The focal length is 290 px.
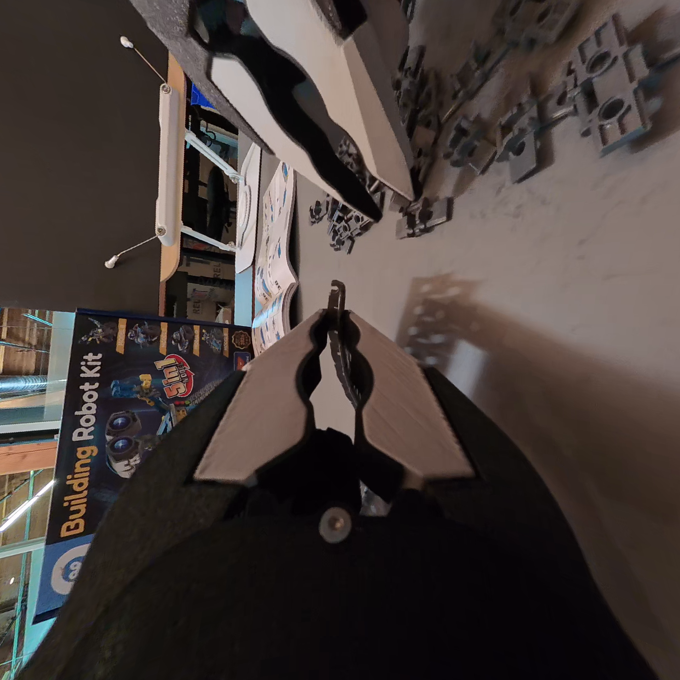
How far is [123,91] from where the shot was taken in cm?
39.3

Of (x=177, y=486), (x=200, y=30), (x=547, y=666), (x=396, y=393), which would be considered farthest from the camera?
(x=200, y=30)

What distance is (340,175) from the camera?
150 mm

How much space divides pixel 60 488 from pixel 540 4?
0.513 m

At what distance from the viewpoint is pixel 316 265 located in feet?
0.907

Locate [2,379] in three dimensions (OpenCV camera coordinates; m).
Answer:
(-4.194, 0.495, 3.543)

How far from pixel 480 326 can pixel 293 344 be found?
0.272 ft

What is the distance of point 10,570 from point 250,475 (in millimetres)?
6410

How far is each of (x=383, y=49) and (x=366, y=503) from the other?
0.748 feet

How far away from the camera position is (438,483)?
63 mm

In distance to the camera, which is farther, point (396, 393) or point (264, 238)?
point (264, 238)

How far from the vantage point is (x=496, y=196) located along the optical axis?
0.122m

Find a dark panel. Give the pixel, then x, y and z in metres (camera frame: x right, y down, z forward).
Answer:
(73,147), at (-0.362, -0.261, 0.387)

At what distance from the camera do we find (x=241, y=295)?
1.859 ft

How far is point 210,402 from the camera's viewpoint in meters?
0.082

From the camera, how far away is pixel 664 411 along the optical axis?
7.9 cm

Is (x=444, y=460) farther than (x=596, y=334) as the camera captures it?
No

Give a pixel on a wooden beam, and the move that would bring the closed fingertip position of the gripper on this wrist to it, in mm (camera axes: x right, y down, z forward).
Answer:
[26,456], offset (-1985, 750, 1651)

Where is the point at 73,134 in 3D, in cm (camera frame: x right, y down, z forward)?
(-36.1, -27.9, 38.6)
